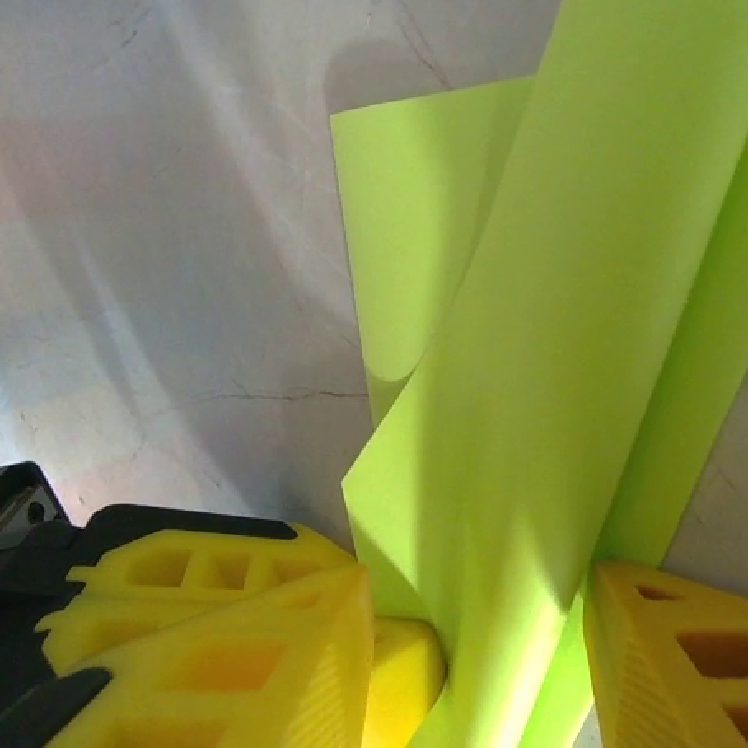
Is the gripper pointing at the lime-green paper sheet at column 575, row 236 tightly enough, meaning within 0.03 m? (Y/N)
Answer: N.
